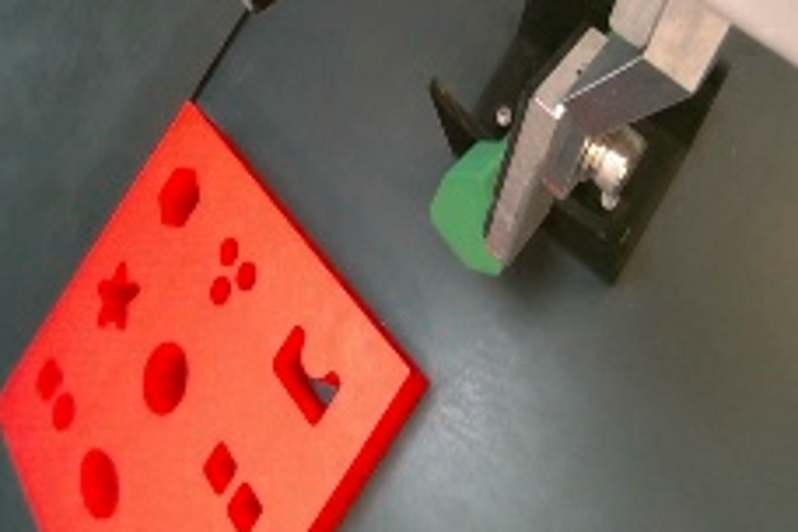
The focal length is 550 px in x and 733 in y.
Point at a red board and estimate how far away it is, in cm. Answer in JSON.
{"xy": [201, 407], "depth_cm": 34.7}
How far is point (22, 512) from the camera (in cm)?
43.8
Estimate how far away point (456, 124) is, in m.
0.324
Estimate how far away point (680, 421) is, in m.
0.294
